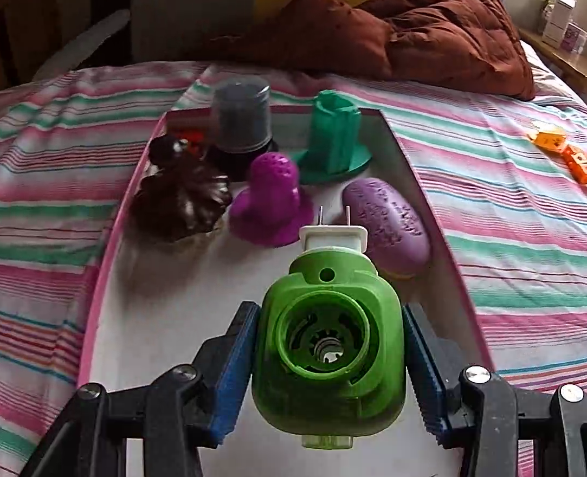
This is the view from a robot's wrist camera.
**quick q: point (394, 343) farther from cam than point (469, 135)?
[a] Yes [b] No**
[b] No

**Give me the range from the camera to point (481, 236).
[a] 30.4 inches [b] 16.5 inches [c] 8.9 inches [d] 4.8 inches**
[c] 8.9 inches

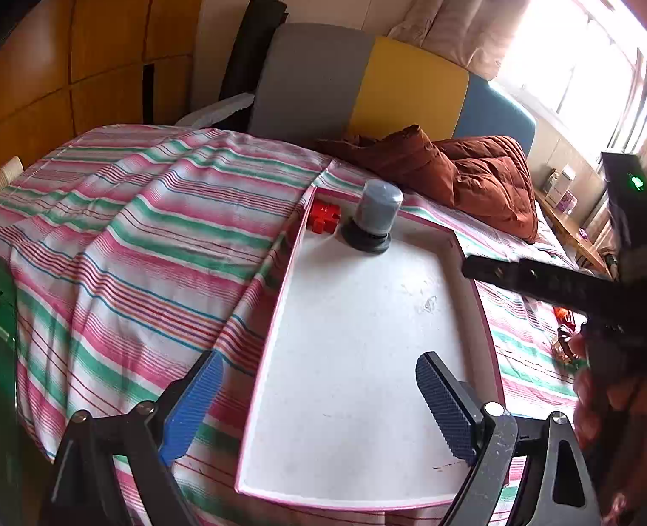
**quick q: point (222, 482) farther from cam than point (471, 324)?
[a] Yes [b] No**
[b] No

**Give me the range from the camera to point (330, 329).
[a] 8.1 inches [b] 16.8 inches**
[a] 8.1 inches

